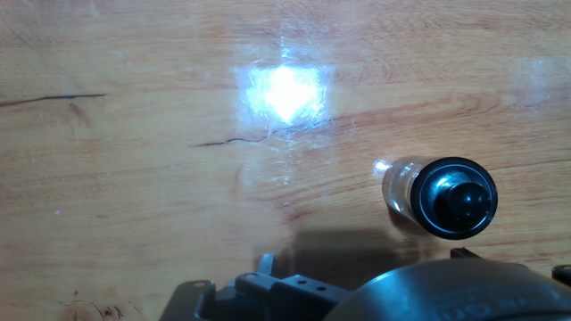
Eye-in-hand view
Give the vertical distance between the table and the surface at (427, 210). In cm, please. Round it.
12 centimetres
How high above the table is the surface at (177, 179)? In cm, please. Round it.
0 centimetres
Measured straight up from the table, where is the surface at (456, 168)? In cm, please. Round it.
12 centimetres
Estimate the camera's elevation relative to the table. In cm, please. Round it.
43 centimetres
